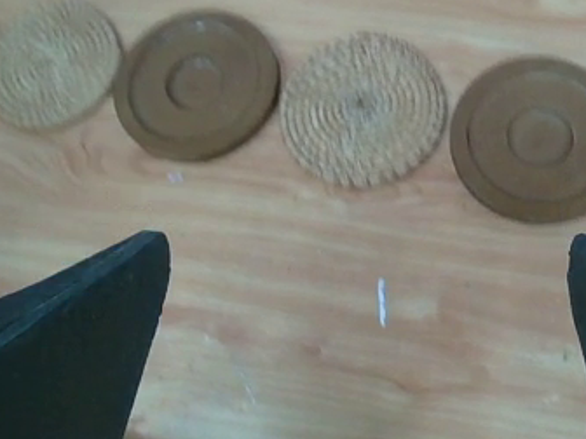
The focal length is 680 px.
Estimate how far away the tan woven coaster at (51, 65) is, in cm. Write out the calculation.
Actual size ≈ 9.8 cm
Opposite edges: (0, 115), (107, 15)
Size in the image = √((107 − 0)² + (115 − 15)²) = 146 px
Depth = focal length × actual size ÷ size in the image = 680 × 9.8 ÷ 146 = 45.6 cm
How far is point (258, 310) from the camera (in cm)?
39.9
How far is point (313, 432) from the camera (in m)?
0.372
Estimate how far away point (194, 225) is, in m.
0.421
